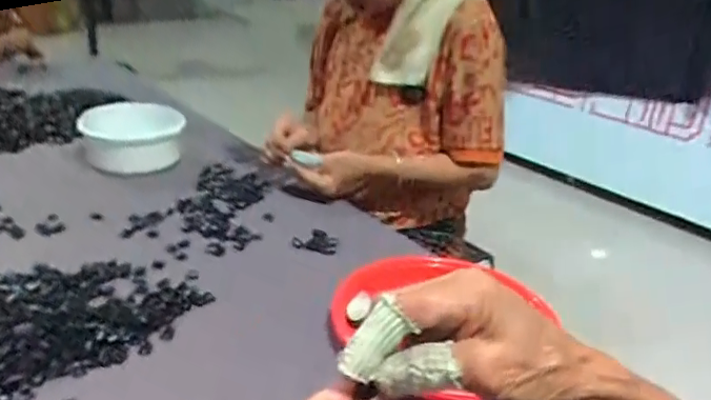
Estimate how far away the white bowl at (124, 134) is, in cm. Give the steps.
Opposite edges: (76, 125), (186, 125)
Physical size ~ 17.9 cm
Size in pixels = 186 - 76 = 110 px
Focal length ~ 590 px
Distance = focal length * physical size / size in pixels = 590 * 17.9 / 110 = 96.0 cm
